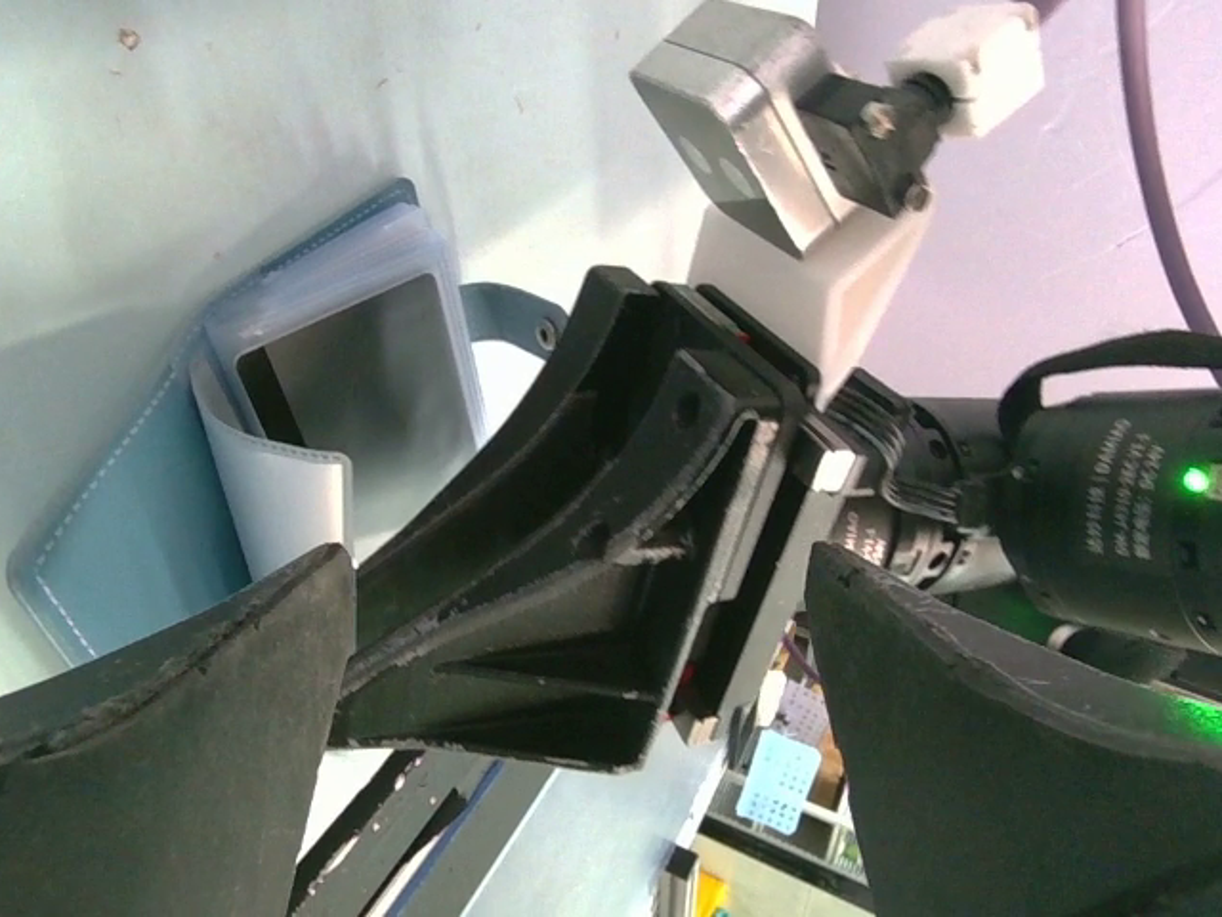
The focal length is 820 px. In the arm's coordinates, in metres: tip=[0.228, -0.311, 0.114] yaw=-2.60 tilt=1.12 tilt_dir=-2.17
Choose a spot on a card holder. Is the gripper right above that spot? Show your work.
Card holder: at (128, 554)
Where the gripper would land: (246, 459)
Error right in the picture: about -0.020 m
Error up in the picture: about -0.022 m
Picture right, in the arm's axes = (cos(yaw), sin(yaw)) = (cos(-2.60), sin(-2.60)) = (-0.857, -0.516)
Picture up, in the arm's axes = (-sin(yaw), cos(yaw)) = (0.516, -0.857)
Move = error right * picture right + error up * picture up = -0.020 * (-0.857, -0.516) + (-0.022) * (0.516, -0.857) = (0.006, 0.029) m
New position = tip + move = (0.228, -0.311) + (0.006, 0.029) = (0.234, -0.282) m
Distance to move = sqrt(0.006^2 + 0.029^2) = 0.030 m
Lined up (within 0.02 m)? 0.030 >= 0.02, so no
